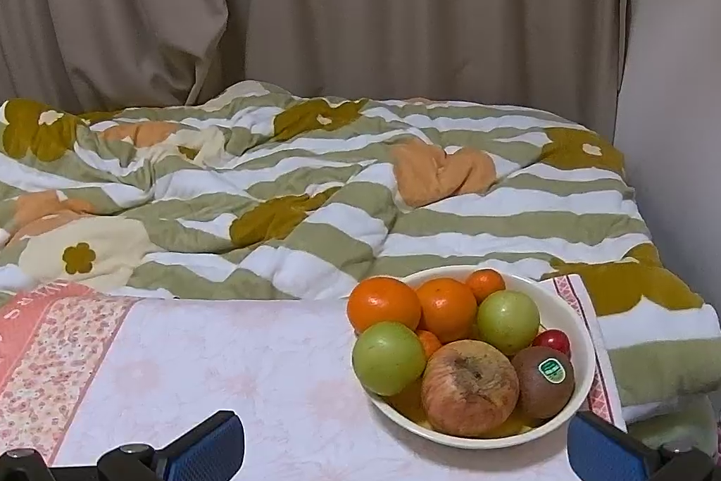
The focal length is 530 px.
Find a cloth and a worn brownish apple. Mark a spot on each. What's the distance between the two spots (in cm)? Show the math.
Cloth: pixel (71, 372), depth ≈ 44.2 cm
Worn brownish apple: pixel (470, 385), depth ≈ 35.7 cm
Difference in the image plane ≈ 37.3 cm
Depth difference = 44.2 - 35.7 = 8.5 cm
Total distance = √(difference in the image plane² + depth difference²) = √(37.3² + 8.5²) = 38.3 cm
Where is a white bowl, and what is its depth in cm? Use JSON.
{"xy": [556, 315], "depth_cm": 46.8}
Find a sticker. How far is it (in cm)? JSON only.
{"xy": [553, 369], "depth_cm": 39.1}
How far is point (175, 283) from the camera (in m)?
0.82
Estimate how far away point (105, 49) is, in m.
1.25
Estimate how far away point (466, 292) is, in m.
0.45
